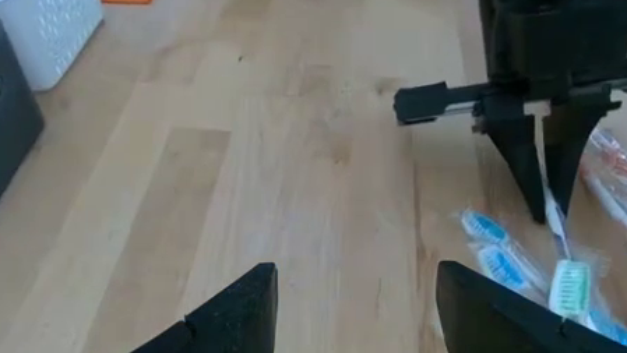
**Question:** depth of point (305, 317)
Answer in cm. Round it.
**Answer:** That's 26 centimetres.

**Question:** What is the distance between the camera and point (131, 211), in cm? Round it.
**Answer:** 31 centimetres from the camera.

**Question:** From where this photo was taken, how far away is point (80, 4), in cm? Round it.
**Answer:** Approximately 41 centimetres.

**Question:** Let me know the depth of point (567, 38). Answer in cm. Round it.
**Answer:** It's 24 centimetres away.

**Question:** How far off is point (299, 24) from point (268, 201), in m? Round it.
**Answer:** I get 0.22 metres.

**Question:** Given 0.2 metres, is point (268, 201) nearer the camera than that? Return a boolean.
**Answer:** false

